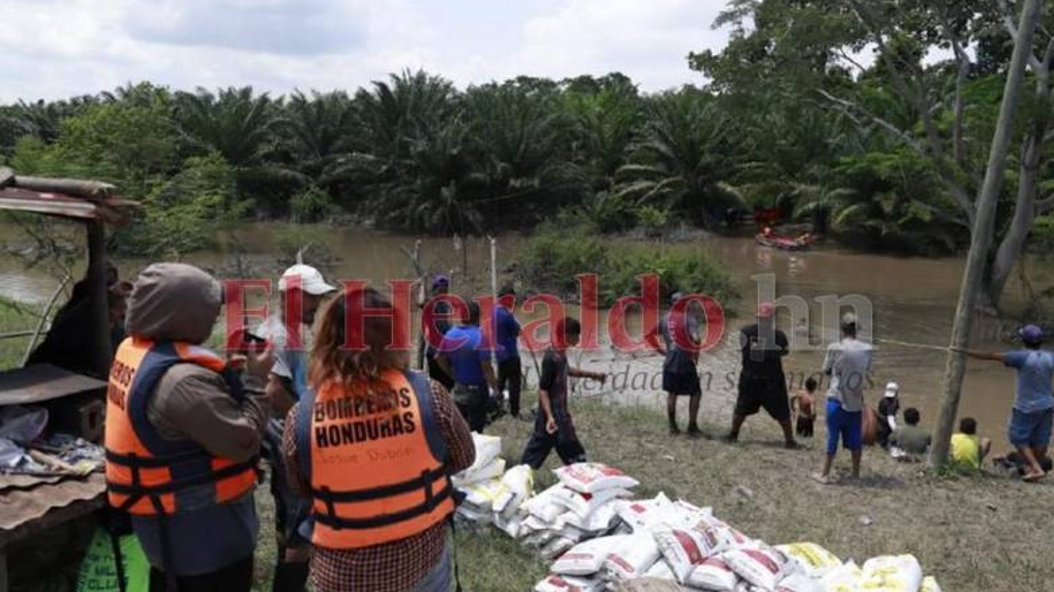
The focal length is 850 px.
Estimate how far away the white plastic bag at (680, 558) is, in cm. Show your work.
Edge pixels: (659, 548), (713, 548)
Real size ≈ 27.3 cm
Apparent size = 713 - 659 = 54 px
Depth = focal length × real size / apparent size = 850 × 27.3 / 54 = 429.7 cm
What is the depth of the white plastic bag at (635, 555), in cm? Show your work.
Edge pixels: (608, 579), (653, 535)
Real size ≈ 31.5 cm
Apparent size = √((653 - 608)² + (579 - 535)²) = 63 px
Depth = focal length × real size / apparent size = 850 × 31.5 / 63 = 425.0 cm
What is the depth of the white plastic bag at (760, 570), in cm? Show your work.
Edge pixels: (727, 564), (789, 564)
Real size ≈ 30.1 cm
Apparent size = 789 - 727 = 62 px
Depth = focal length × real size / apparent size = 850 × 30.1 / 62 = 412.7 cm
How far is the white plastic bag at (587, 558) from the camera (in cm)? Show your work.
Edge pixels: (550, 572), (625, 535)
Real size ≈ 43.1 cm
Apparent size = √((625 - 550)² + (572 - 535)²) = 84 px
Depth = focal length × real size / apparent size = 850 × 43.1 / 84 = 436.1 cm
